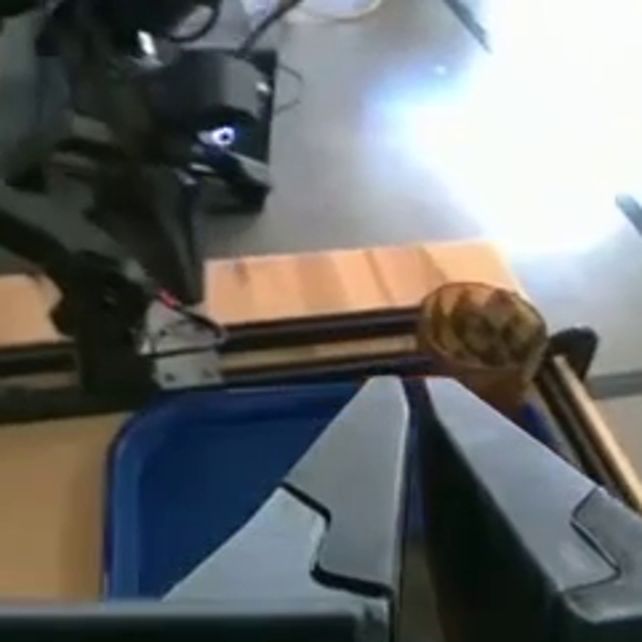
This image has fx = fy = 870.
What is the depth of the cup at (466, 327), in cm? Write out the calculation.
Actual span ~ 12.0 cm
Opposite edges: (425, 303), (537, 370)
Span in pixels = sqrt((537 - 425)**2 + (370 - 303)**2) = 131 px
Depth = focal length * actual span / span in pixels = 870 * 12.0 / 131 = 79.7 cm
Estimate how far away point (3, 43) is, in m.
2.678
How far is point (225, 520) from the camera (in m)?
0.648
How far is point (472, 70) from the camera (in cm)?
346.1
